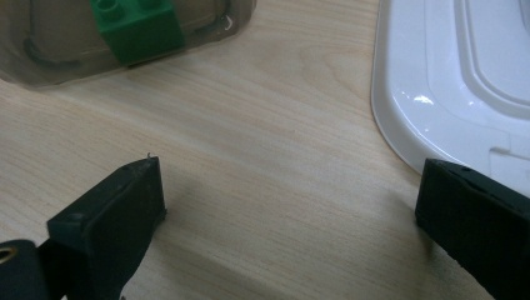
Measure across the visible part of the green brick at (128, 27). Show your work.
Real size ≈ 3.1 cm
Edge pixels: (102, 36), (173, 13)
Apparent size = √((173 − 102)² + (36 − 13)²) = 75 px
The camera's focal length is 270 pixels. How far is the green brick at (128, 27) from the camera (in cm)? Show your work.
Depth = focal length × real size / apparent size = 270 × 3.1 / 75 = 11.2 cm
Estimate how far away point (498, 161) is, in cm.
9.3
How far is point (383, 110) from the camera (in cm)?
11.0
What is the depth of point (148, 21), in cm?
11.3
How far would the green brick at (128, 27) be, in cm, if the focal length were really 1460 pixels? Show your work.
Depth = focal length × real size / apparent size = 1460 × 3.1 / 75 = 60.3 cm
